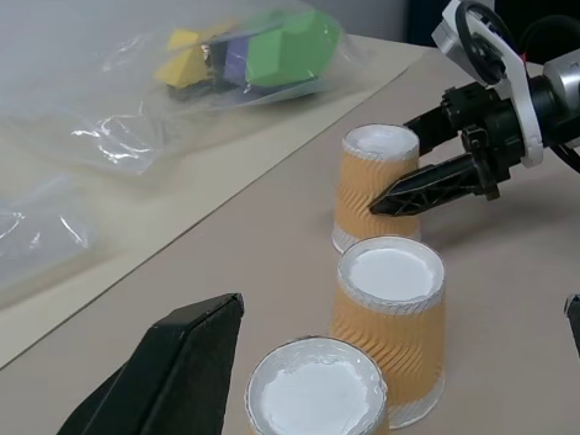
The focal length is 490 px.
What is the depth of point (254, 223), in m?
0.392
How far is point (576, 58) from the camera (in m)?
0.315
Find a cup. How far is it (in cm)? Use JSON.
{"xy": [389, 312], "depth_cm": 21.9}
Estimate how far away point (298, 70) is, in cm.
52.1
